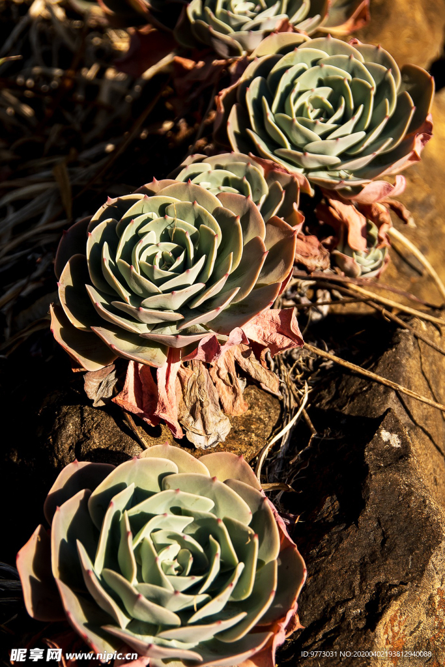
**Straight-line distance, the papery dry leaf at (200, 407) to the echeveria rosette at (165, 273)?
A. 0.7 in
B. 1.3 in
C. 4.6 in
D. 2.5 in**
D. 2.5 in

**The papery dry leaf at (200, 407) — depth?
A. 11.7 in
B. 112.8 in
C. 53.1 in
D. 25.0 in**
A. 11.7 in

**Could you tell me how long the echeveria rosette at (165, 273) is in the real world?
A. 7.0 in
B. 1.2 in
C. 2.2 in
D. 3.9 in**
D. 3.9 in

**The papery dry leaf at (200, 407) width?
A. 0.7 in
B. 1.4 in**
A. 0.7 in

